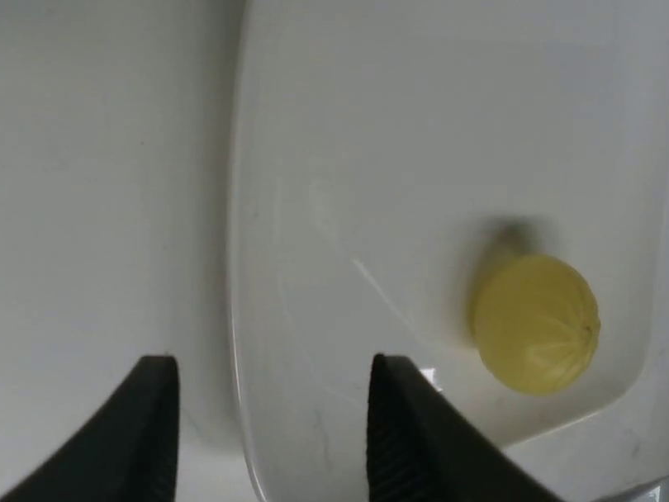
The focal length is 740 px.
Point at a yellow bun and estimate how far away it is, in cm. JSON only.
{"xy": [537, 324], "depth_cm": 28.1}
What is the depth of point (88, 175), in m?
0.204
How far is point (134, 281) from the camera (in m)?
0.218
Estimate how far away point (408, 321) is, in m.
0.286
